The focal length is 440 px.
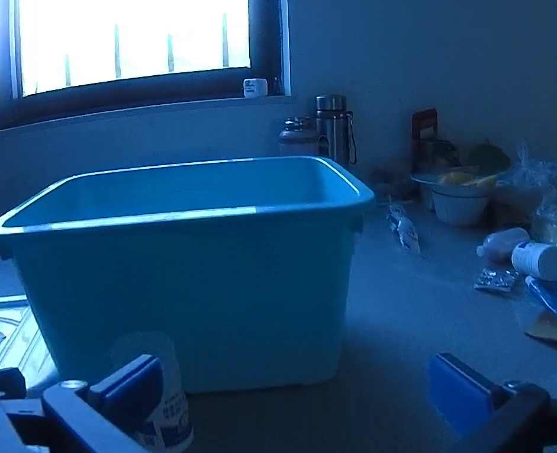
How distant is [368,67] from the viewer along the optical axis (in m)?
0.973

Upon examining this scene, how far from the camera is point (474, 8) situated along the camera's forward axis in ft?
3.149

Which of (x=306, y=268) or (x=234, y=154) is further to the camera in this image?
(x=234, y=154)

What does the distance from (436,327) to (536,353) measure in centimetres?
12.0

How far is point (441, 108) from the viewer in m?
1.015

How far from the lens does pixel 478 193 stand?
29.31 inches

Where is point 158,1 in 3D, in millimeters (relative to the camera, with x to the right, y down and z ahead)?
(-322, -599, 1043)

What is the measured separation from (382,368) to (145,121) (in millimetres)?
786

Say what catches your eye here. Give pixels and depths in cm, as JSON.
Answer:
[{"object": "foil pill strip", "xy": [495, 279], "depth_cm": 55.0}, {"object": "white bowl", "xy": [460, 204], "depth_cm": 76.5}]

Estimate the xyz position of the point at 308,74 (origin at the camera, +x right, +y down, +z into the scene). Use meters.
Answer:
(0.066, -0.346, 0.968)

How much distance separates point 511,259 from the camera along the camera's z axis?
24.06 inches

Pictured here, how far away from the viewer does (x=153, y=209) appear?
1.673 ft

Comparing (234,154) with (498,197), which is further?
(234,154)

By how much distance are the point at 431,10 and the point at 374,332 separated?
0.850m

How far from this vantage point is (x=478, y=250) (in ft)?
2.030

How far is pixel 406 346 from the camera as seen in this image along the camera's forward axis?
0.440m

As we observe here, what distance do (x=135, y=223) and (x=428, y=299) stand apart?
385 millimetres
